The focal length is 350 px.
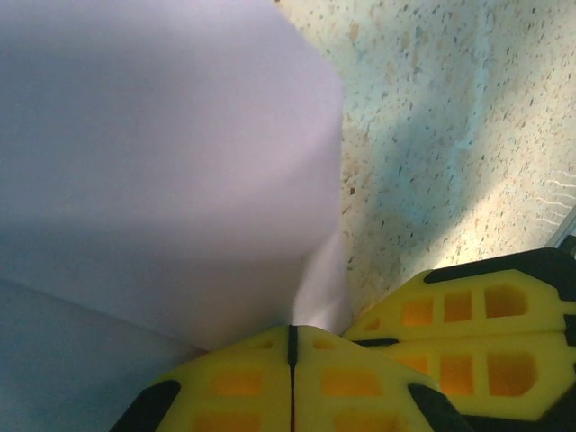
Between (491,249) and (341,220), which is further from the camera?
(491,249)

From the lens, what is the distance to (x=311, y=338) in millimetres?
80

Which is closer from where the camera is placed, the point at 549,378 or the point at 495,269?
the point at 549,378

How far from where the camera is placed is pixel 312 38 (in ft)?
0.23

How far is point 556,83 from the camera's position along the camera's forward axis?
17.8 centimetres

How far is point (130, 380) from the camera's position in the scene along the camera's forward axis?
6.7 cm

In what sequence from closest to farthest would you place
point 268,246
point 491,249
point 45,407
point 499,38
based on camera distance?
point 45,407
point 268,246
point 499,38
point 491,249

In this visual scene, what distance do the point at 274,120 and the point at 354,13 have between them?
3.0 centimetres

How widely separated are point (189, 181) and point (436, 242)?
4.43 inches

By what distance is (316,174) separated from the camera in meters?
0.08

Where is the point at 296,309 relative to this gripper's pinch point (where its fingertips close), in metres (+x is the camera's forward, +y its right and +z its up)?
(0.001, 0.001, 0.009)

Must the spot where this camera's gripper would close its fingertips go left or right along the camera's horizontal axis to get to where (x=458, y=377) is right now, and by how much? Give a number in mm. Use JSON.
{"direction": "right", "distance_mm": 41}

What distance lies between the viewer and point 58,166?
4.8 cm

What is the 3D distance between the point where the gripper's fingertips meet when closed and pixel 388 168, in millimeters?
56

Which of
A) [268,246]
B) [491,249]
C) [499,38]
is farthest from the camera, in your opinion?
[491,249]

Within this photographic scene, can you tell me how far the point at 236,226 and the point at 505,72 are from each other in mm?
126

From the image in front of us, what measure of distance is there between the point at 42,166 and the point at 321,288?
72mm

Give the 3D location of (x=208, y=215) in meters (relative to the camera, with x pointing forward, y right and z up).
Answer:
(0.067, -0.015, 0.000)

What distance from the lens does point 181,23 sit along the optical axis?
2.06 inches

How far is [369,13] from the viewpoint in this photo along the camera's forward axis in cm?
7.7

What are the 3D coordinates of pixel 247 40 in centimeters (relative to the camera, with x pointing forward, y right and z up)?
(6.0, -0.7, 3.0)

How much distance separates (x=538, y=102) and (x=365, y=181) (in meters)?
0.13

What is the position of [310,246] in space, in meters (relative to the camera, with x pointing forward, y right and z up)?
(0.089, 0.006, -0.008)

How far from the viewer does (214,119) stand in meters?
0.06

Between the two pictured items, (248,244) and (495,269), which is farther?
(495,269)

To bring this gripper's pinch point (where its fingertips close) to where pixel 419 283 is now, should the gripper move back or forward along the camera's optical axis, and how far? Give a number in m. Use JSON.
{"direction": "forward", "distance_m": 0.018}
